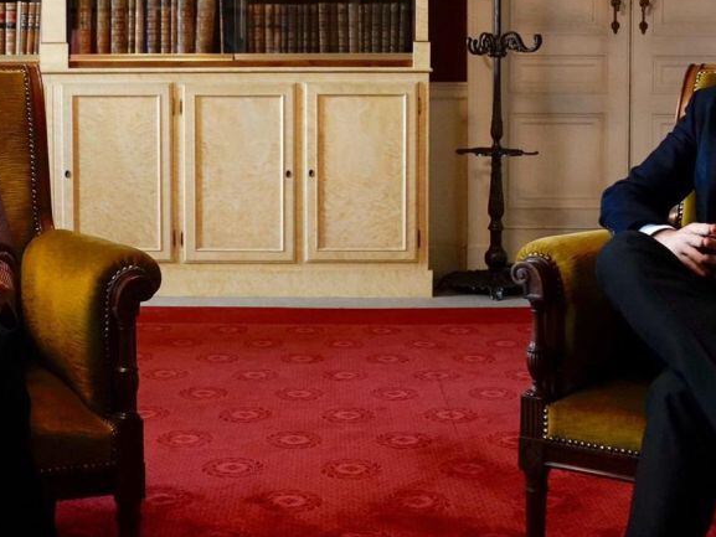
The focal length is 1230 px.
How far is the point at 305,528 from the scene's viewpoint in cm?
230

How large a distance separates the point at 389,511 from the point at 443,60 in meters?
3.23

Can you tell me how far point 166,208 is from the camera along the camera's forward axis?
4923 mm

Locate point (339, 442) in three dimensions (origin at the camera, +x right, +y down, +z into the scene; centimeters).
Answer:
(-4, 40, 286)

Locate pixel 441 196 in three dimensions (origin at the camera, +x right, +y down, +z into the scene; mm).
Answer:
(365, -317, 5402)

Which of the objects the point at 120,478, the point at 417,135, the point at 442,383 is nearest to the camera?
the point at 120,478

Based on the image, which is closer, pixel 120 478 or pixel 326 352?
pixel 120 478

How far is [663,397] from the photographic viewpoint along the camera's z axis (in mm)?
1727

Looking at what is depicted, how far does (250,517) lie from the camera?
2360mm

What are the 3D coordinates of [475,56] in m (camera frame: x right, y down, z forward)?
(0.51, -0.91, 5.27)

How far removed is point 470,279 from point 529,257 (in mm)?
3191

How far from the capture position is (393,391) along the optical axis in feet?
11.0

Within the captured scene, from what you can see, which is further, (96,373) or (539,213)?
(539,213)

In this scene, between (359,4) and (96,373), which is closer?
(96,373)

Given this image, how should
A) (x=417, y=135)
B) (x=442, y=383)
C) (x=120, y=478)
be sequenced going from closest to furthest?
(x=120, y=478), (x=442, y=383), (x=417, y=135)

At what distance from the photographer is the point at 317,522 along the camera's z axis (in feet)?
7.65

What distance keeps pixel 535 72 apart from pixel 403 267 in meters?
1.10

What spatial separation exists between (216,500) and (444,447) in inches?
24.2

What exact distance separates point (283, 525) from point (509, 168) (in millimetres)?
3318

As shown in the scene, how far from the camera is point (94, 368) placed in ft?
6.04

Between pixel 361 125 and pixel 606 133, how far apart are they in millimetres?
1192

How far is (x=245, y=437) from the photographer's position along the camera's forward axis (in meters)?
2.90

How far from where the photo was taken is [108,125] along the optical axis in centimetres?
489
